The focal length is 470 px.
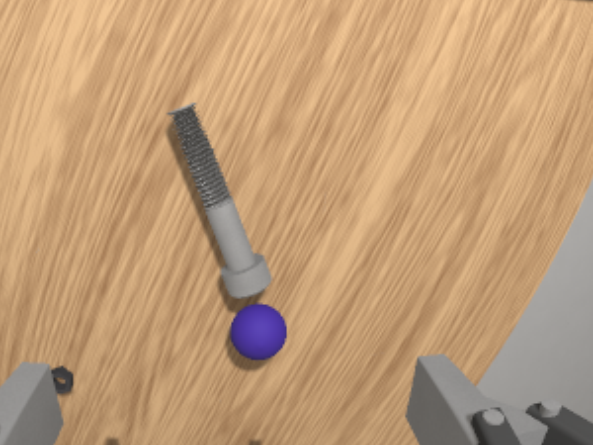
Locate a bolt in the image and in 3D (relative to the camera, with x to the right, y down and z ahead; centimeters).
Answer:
[220, 208], at (-4.7, -0.9, 28.5)

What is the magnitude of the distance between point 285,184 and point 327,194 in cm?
3.0

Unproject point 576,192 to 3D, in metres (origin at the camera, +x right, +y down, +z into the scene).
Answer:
(0.243, -0.027, 0.354)

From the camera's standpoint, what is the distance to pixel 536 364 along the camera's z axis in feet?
4.04

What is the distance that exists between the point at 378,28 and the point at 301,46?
55 mm

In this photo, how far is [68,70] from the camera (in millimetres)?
269

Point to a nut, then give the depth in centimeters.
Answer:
(66,376), 31.6 centimeters

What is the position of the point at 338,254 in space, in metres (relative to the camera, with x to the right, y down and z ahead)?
(0.031, 0.023, 0.333)

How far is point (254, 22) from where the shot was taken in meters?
0.28

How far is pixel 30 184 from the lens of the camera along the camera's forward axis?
0.28 metres

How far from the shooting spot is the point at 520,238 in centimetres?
35.6

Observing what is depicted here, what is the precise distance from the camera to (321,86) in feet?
0.98

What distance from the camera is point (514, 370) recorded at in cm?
122.0

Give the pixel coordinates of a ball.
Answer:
[257, 331]

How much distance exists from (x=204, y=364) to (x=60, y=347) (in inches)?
4.53

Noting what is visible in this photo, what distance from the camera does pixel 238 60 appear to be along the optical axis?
11.28 inches
